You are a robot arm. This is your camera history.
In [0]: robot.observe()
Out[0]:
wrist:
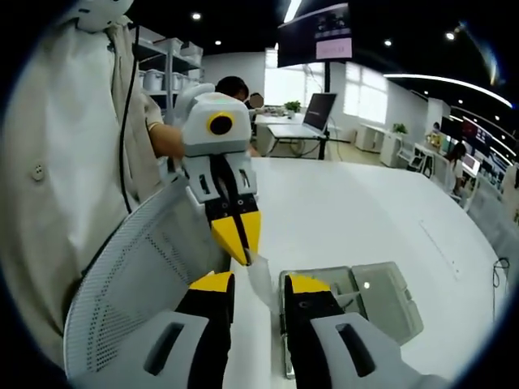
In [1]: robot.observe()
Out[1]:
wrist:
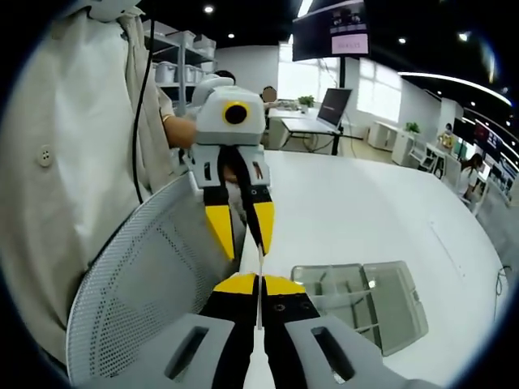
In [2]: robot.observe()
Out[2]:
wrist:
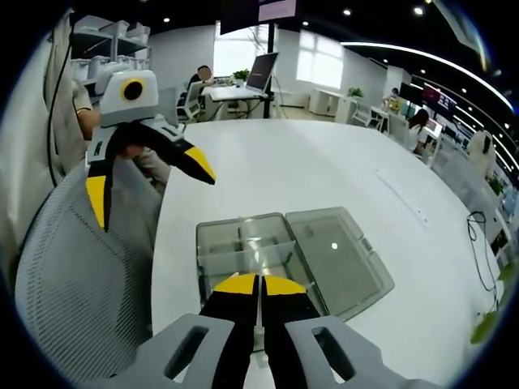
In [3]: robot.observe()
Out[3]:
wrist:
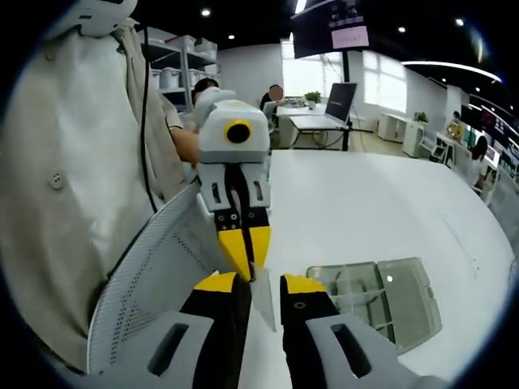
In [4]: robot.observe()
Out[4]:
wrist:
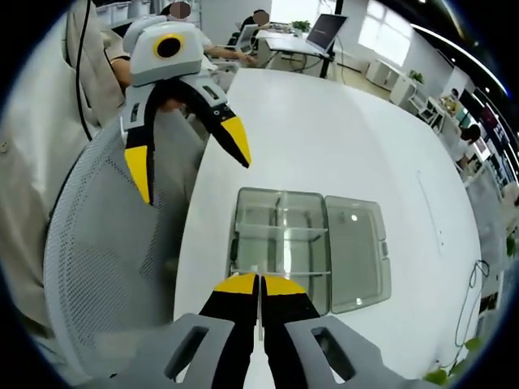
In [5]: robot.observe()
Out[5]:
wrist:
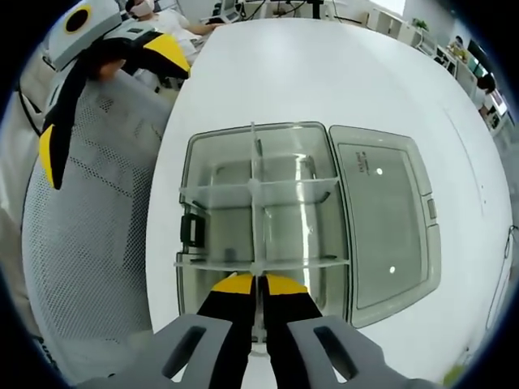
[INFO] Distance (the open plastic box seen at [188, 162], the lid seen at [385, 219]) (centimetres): 17.0
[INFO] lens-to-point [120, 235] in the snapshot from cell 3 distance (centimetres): 13.4
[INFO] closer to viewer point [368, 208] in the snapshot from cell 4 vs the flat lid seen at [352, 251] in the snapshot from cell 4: flat lid seen at [352, 251] in the snapshot from cell 4
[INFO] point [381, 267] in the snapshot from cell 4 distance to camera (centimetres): 19.6
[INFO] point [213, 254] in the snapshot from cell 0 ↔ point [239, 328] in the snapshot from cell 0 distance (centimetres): 14.8
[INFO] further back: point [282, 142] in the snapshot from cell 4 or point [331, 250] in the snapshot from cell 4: point [282, 142] in the snapshot from cell 4
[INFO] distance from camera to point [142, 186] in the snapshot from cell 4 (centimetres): 10.7
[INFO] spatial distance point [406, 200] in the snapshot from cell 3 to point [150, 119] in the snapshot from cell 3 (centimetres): 66.3
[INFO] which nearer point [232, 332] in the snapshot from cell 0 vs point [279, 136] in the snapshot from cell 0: point [232, 332] in the snapshot from cell 0
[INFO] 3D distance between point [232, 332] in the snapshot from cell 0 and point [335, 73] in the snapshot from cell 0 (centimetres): 529.8
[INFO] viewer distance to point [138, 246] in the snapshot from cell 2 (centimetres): 22.8
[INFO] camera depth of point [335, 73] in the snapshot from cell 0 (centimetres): 344.9
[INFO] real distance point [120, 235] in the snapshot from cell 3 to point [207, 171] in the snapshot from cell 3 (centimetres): 12.1
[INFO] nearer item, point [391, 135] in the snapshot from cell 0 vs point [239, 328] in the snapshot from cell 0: point [239, 328] in the snapshot from cell 0
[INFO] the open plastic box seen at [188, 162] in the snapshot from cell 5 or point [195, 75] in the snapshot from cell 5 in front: open plastic box seen at [188, 162] in the snapshot from cell 5
